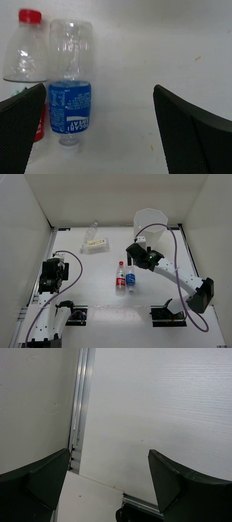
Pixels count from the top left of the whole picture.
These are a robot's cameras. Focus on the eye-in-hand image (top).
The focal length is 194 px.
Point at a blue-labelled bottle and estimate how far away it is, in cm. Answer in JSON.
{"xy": [70, 100], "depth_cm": 27.1}
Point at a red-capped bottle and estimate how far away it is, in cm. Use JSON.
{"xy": [25, 52], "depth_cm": 28.5}
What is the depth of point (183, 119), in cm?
9.1
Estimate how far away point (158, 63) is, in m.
0.340
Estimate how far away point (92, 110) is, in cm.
33.7
